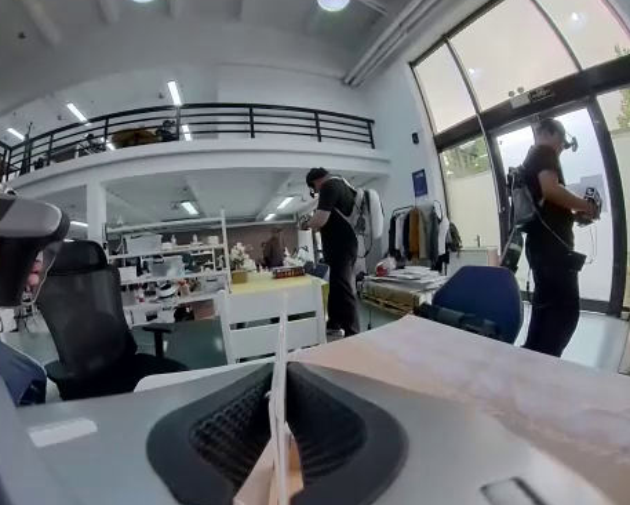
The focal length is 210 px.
**Question:** How far from the camera would you say pixel (144, 91) is in m?
**Answer:** 3.61 m

**Question:** What distance separates pixel (179, 98) from the camera in m?
**Answer:** 4.28 m

**Question:** Find the depth of pixel (197, 188). In m, please.
**Answer:** 3.95 m

**Question:** how far away is pixel (252, 169) from the camera in this shot
In m, please.
**Answer:** 3.21 m

